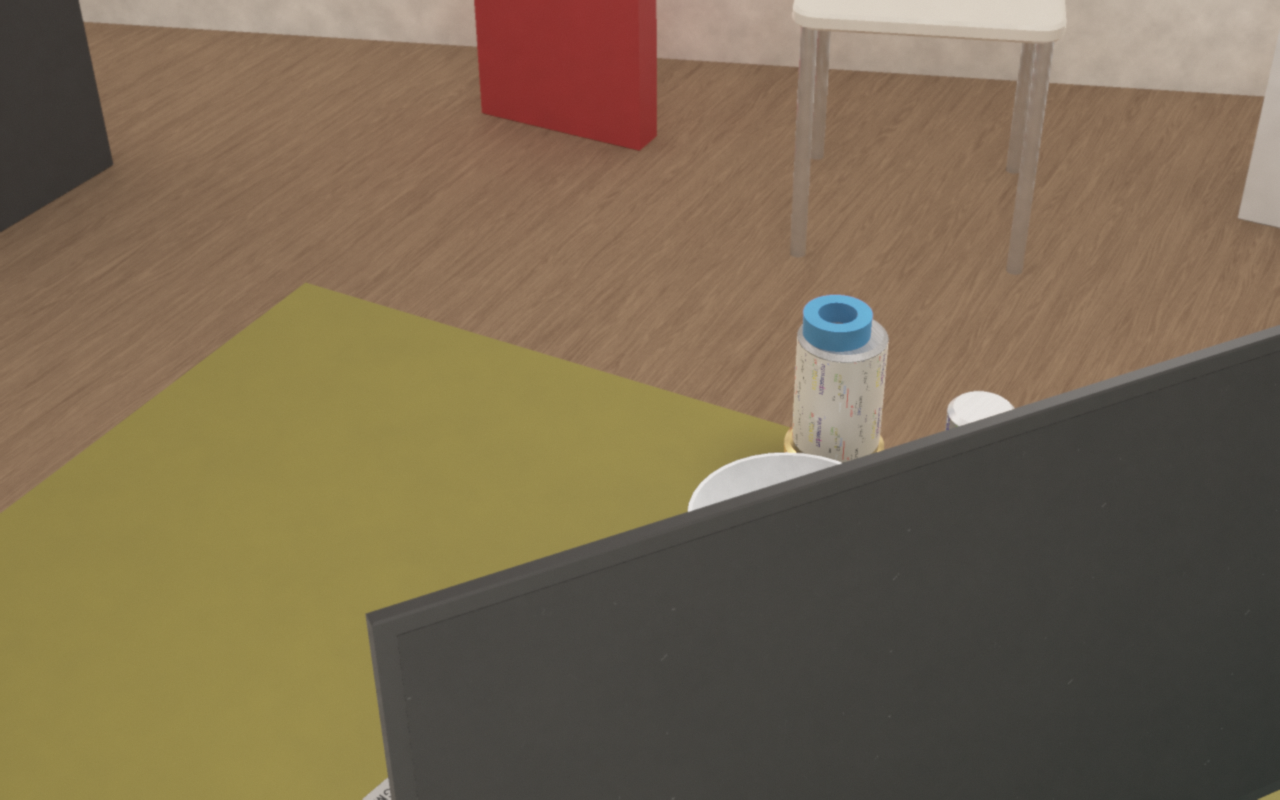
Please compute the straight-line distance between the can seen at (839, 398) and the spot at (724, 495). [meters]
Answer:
0.12 m
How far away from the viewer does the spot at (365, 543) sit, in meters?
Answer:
1.40 m
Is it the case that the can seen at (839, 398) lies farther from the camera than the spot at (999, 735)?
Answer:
yep
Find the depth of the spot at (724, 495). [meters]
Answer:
1.38 m
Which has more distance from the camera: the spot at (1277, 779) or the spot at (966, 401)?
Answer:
the spot at (966, 401)
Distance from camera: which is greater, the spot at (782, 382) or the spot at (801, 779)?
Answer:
the spot at (782, 382)
